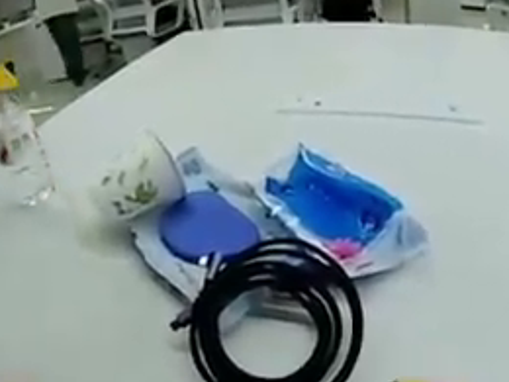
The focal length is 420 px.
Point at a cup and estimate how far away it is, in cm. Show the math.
Pixel: (139, 183)
Edge pixels: (96, 212), (173, 157)
Span in pixels = √((173 - 96)² + (212 - 157)²) = 95 px
True span ≈ 8.6 cm
Depth = focal length × true span / span in pixels = 420 × 8.6 / 95 = 38.0 cm
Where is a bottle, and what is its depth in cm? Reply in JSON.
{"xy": [14, 130], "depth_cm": 43.2}
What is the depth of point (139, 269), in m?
0.360
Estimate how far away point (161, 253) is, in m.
0.355
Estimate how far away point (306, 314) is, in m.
0.287
